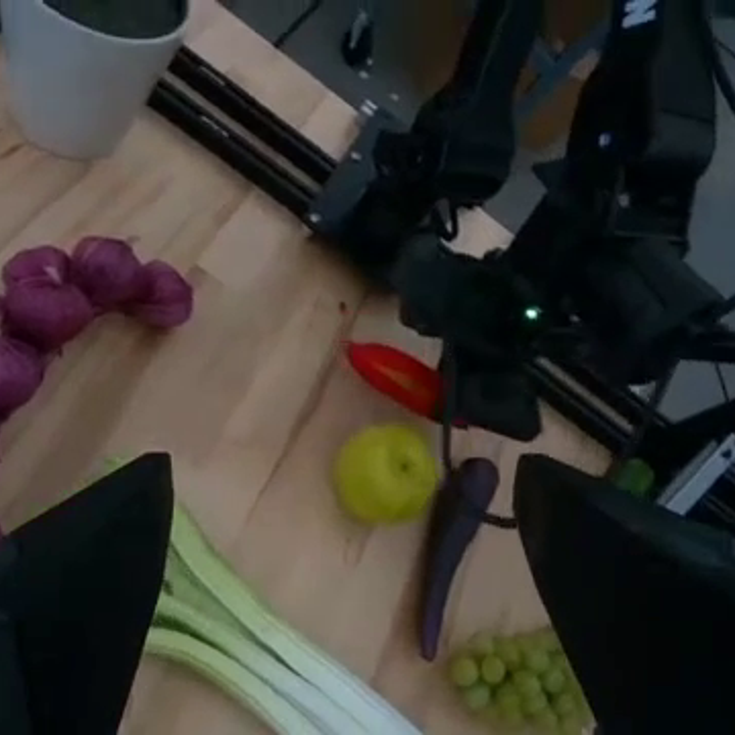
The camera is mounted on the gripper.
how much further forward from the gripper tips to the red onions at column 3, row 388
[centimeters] 24.5 centimeters
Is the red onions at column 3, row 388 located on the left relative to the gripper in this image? yep
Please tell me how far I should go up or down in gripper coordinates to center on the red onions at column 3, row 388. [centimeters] down by 7.8 centimeters
